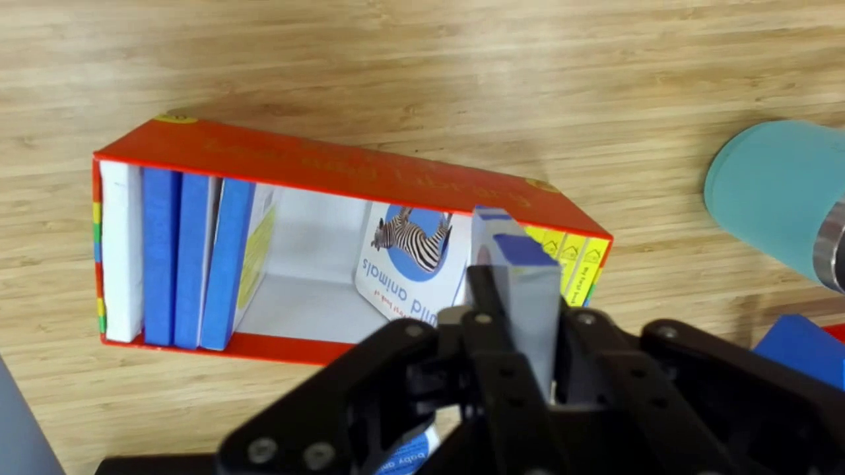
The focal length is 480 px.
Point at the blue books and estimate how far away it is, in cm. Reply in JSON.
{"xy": [162, 263], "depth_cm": 24.5}
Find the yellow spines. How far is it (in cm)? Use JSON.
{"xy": [589, 264], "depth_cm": 27.3}
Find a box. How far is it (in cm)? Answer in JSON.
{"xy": [343, 172], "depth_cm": 26.2}
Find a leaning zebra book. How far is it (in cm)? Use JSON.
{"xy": [412, 263], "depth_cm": 31.1}
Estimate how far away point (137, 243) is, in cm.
24.2
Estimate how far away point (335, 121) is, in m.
0.314
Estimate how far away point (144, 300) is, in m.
0.253
